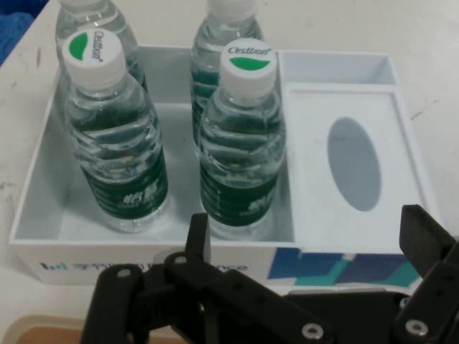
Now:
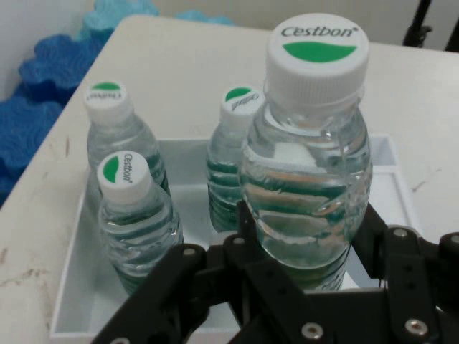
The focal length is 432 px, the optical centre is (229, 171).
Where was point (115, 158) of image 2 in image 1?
[84, 34]
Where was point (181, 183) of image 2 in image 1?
[165, 101]
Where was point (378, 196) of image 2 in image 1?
[374, 116]
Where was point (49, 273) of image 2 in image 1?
[15, 185]
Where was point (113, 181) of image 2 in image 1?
[80, 59]
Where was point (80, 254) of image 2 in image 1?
[48, 162]
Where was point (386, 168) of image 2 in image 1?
[386, 87]
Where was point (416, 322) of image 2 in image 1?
on the gripper
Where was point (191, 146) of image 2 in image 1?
[175, 56]
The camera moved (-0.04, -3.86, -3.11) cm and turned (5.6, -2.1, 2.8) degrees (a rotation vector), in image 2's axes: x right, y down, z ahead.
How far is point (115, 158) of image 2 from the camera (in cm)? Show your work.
In image 1: (84, 34)
Lens distortion: small
With the camera's turn undone = (84, 34) rotated by (-5.6, 2.1, -2.8) degrees = (99, 87)
Shift in y = 87 − 158 = -71 px
Pixels from centre = 87 − 171 = -84 px
Depth = (focal length × move down − pixels from centre × move ahead) / shift = (432 × (-3.86) − (-84) × (-3.11)) / (-71) = (-1667.52 − 261.24) / (-71) = -1928.76 / (-71) = 27.2 cm
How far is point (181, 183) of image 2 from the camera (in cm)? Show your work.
In image 1: (165, 101)
Lens distortion: small
With the camera's turn undone = (165, 101) rotated by (-5.6, 2.1, -2.8) degrees = (179, 147)
Shift in y = 147 − 183 = -36 px
Pixels from centre = 147 − 171 = -24 px
Depth = (focal length × move down − pixels from centre × move ahead) / shift = (432 × (-3.86) − (-24) × (-3.11)) / (-36) = (-1667.52 − 74.64) / (-36) = -1742.16 / (-36) = 48.4 cm
